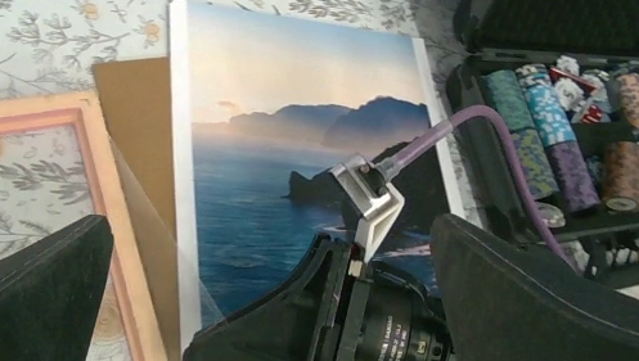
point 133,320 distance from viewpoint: 39.8 cm
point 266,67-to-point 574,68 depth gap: 12.3 cm
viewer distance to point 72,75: 45.3 cm
